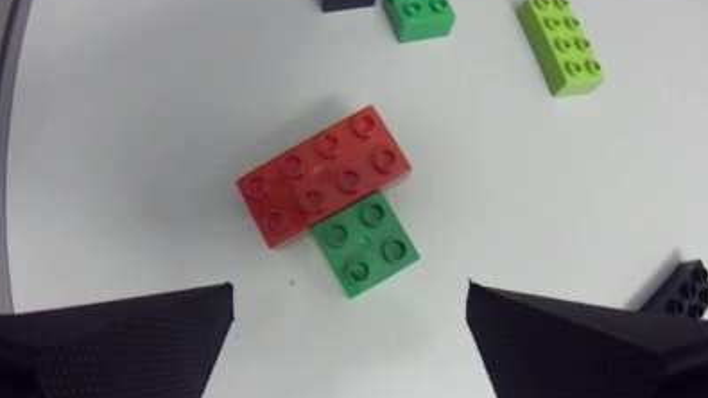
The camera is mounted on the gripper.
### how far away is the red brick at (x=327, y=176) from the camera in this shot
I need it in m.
0.158

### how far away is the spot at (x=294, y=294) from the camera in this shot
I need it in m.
0.185

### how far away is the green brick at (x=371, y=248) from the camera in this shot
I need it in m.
0.155

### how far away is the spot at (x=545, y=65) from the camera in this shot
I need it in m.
0.215

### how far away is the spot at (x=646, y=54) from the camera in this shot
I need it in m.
0.233

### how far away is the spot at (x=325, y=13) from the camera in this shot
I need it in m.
0.221

